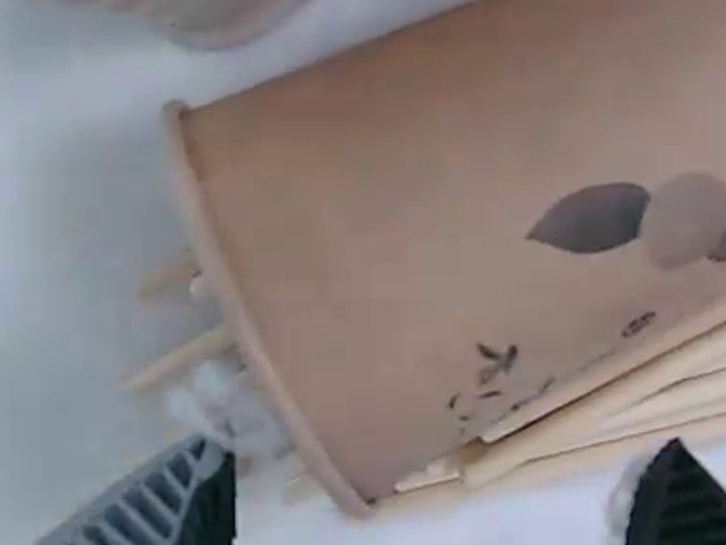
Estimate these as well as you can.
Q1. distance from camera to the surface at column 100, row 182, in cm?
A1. 19.5 cm

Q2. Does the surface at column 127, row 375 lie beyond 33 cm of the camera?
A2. no

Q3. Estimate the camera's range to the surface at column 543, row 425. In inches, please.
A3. 7.8 in

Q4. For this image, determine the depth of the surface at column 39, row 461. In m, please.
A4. 0.214 m

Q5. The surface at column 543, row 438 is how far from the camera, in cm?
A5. 19.9 cm

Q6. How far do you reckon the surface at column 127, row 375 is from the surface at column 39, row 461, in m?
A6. 0.035 m

